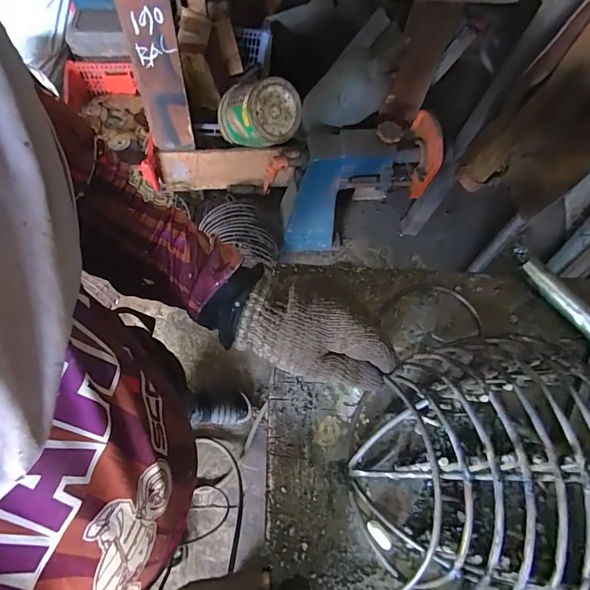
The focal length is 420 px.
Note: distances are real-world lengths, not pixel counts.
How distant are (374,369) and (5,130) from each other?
1.023 ft

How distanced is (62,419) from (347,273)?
0.310m

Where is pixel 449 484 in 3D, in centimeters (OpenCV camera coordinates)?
(13.7, 17.3, 39.9)

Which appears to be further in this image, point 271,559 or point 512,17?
point 512,17

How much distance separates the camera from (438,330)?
0.453 m

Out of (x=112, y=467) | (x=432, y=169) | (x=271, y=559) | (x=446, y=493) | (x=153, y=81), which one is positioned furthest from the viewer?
(x=432, y=169)

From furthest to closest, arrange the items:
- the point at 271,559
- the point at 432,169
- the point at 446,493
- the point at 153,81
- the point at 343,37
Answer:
the point at 343,37 → the point at 432,169 → the point at 153,81 → the point at 446,493 → the point at 271,559

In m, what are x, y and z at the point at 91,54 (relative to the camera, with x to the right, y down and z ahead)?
(-0.693, -0.810, 1.350)

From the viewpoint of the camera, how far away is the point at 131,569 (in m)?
0.272

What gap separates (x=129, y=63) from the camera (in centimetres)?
135.2

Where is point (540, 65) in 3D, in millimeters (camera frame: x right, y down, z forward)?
(425, -405, 800)

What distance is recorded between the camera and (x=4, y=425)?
0.509ft

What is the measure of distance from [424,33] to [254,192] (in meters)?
0.647

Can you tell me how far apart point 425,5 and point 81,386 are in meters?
1.114

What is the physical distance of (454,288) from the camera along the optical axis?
1.535ft

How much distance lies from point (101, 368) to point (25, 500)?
0.079 metres

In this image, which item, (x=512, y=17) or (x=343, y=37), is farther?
(x=343, y=37)

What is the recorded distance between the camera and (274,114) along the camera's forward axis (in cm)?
120.6

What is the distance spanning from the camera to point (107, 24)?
51.42 inches

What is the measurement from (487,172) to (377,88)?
0.342 meters

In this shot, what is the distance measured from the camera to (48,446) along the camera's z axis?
8.15 inches

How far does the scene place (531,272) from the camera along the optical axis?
0.465 metres

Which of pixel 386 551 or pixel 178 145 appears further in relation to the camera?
pixel 178 145
